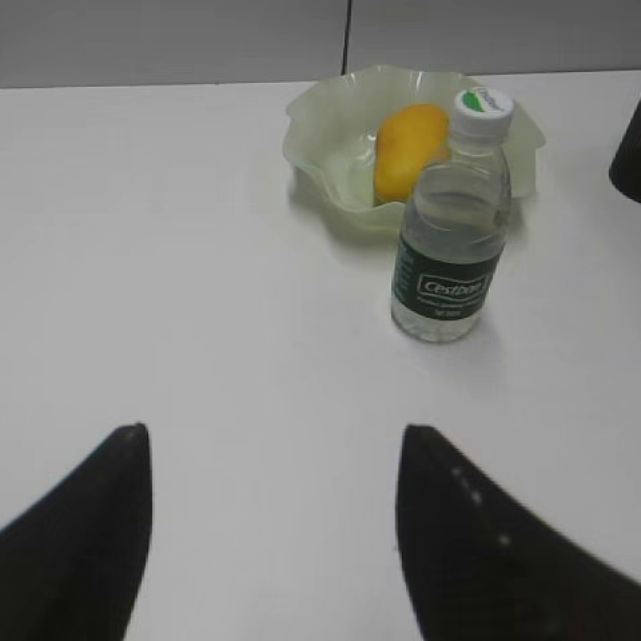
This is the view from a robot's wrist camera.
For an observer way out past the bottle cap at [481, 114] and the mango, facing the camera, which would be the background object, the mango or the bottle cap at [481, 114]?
the bottle cap
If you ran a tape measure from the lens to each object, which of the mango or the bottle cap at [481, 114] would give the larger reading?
the mango
